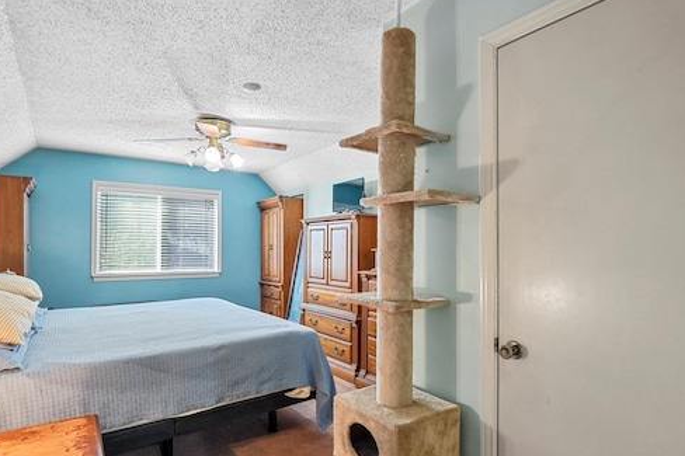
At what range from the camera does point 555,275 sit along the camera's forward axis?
4.53 feet

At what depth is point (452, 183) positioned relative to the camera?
1.72 m

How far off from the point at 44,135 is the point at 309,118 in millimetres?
2561

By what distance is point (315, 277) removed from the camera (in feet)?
14.4

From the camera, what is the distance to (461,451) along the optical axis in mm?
1638

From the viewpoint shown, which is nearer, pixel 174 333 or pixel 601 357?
pixel 601 357

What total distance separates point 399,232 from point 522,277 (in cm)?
47

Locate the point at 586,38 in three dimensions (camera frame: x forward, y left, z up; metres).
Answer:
(1.34, -0.77, 0.60)

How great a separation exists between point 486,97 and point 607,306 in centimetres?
85

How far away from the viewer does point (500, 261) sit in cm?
153

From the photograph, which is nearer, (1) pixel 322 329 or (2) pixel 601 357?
(2) pixel 601 357

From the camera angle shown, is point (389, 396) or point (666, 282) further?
point (389, 396)

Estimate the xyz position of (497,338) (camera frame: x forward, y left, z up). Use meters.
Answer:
(1.52, -0.58, -0.42)

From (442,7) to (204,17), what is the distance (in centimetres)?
108

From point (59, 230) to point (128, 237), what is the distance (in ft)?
2.30

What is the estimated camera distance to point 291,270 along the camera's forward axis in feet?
16.9

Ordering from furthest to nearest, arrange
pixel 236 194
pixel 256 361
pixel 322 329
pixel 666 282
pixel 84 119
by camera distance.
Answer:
pixel 236 194
pixel 322 329
pixel 84 119
pixel 256 361
pixel 666 282

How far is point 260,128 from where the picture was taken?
359 cm

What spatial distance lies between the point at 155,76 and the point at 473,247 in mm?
2157

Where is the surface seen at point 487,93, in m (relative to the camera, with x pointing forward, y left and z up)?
(1.59, -0.55, 0.51)

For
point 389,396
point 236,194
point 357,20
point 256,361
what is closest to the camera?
point 389,396

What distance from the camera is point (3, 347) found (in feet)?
5.98

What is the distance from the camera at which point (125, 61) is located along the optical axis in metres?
2.26
